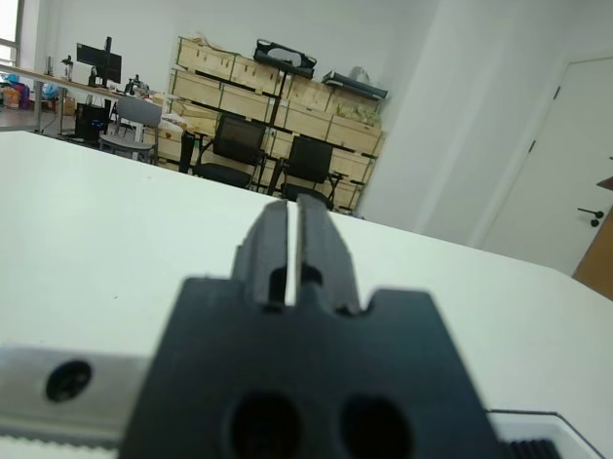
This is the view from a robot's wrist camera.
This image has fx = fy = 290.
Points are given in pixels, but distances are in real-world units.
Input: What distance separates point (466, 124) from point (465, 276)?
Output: 99.0 in
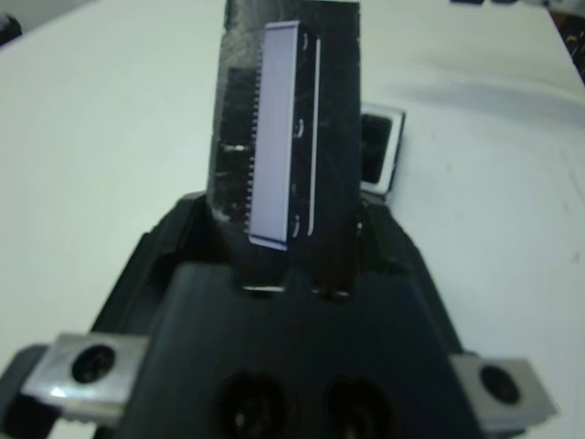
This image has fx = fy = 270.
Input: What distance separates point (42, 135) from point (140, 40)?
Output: 8.8 in
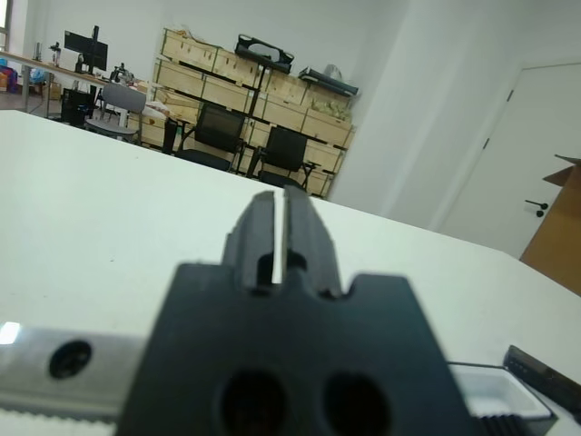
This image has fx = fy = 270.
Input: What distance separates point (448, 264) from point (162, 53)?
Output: 129.6 in
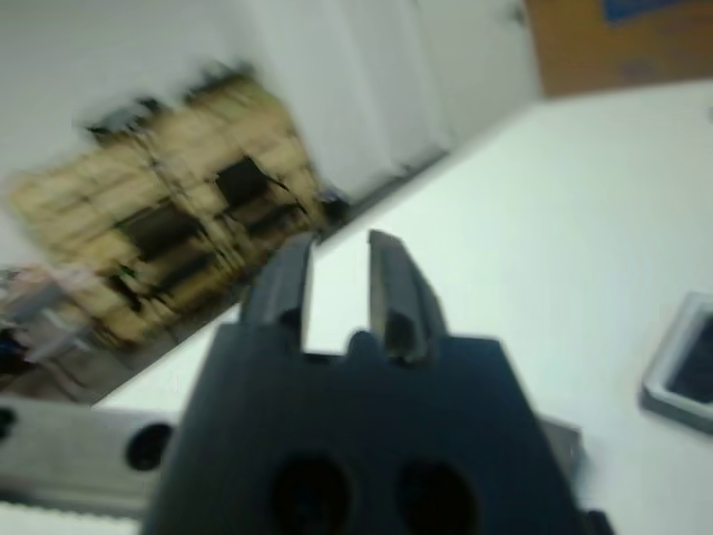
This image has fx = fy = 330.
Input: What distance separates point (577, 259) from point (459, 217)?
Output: 9.1 in
